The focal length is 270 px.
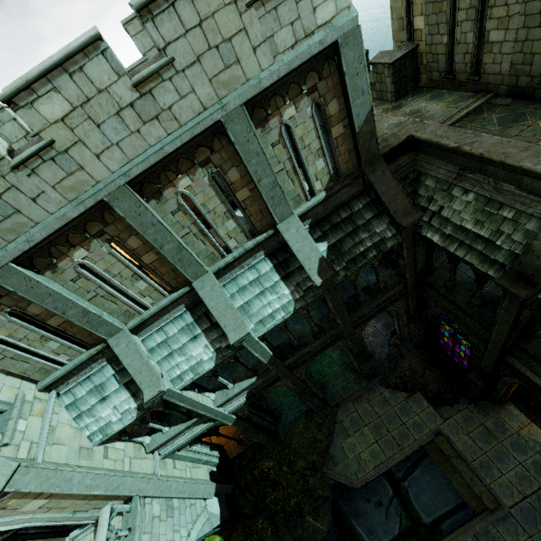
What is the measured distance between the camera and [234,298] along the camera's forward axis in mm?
9070

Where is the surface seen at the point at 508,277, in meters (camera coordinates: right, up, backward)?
(5.52, -0.17, -6.28)

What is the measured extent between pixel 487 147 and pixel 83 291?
447 inches

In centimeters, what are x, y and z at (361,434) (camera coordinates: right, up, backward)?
(456, -825, -1358)

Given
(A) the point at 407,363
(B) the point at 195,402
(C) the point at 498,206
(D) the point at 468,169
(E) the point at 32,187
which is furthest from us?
(A) the point at 407,363

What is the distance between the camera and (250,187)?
759 centimetres

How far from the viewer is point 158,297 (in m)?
8.55

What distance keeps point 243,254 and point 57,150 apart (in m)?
5.09

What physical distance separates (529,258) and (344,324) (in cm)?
606

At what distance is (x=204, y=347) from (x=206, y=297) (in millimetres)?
1880

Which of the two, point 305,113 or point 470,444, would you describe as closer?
point 305,113

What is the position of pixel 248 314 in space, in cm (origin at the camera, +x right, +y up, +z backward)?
(-75, -147, -911)

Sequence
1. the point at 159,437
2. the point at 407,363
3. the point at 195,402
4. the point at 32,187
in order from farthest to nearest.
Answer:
the point at 407,363 > the point at 159,437 > the point at 195,402 > the point at 32,187

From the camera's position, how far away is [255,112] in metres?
6.54

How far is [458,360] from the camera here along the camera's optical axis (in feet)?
43.8

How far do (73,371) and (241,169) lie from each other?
836cm

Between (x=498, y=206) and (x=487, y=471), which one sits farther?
(x=487, y=471)

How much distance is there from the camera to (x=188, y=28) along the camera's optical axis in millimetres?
5055

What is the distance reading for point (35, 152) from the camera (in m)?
5.20

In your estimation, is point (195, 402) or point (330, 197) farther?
point (195, 402)

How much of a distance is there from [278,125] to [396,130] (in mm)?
4615

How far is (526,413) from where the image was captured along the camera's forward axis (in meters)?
11.7

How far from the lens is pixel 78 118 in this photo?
17.0 ft
